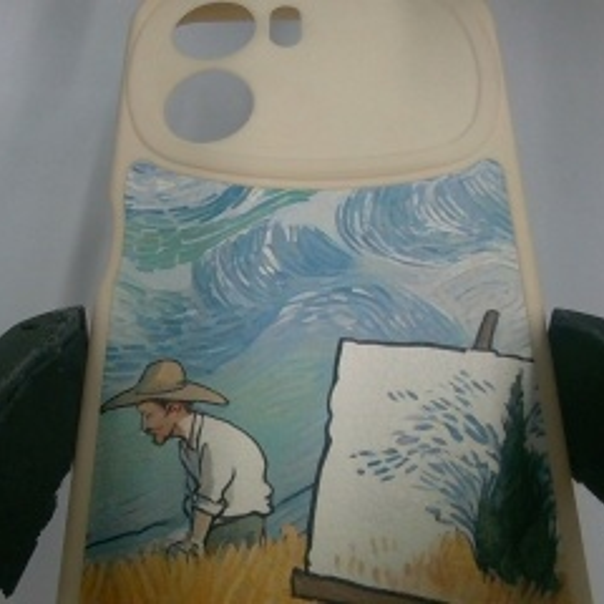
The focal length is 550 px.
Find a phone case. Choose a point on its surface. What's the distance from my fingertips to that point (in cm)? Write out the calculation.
Where the fingertips would meet: pixel (313, 338), depth ≈ 11.4 cm
Phone case: pixel (323, 459), depth ≈ 8.0 cm
Forward = object depth − fingertip depth = 8.0 − 11.4 = -3.4 cm
Right of the fingertips ≈ -0.1 cm
Down from the fingertips ≈ 1.5 cm
Straight-line distance = √(forward² + right² + down²) = √((-3.4)² + (-0.1)² + 1.5²) = 3.7 cm
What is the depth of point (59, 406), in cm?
7.9
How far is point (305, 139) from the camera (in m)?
0.099
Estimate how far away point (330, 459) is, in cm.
8.0
